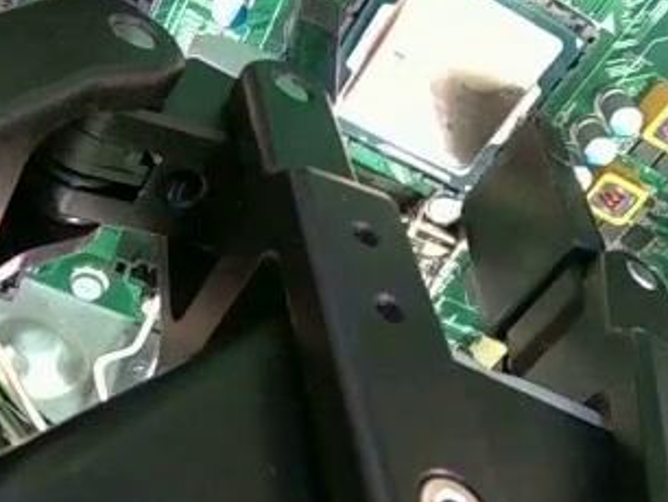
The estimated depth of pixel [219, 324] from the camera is 10.2 cm.
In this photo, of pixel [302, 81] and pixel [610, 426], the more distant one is pixel [302, 81].
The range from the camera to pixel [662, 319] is 12.0 cm.
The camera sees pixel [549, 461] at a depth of 8.7 cm.
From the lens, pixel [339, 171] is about 10.3 cm away.
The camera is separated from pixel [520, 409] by 9.2 cm.
